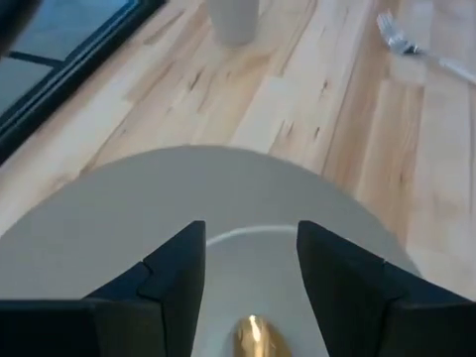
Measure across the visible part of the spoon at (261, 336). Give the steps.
Physical size ~ 3.0 cm
Opposite edges: (235, 336), (281, 336)
Size in the image = 281 - 235 = 46 px
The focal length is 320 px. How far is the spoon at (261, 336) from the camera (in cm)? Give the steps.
Distance = focal length * physical size / size in the image = 320 * 3.0 / 46 = 20.9 cm
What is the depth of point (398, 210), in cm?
26.9
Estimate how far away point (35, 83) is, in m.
0.41
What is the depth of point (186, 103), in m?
0.38
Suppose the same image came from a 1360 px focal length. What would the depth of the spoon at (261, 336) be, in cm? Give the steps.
Distance = focal length * physical size / size in the image = 1360 * 3.0 / 46 = 88.7 cm
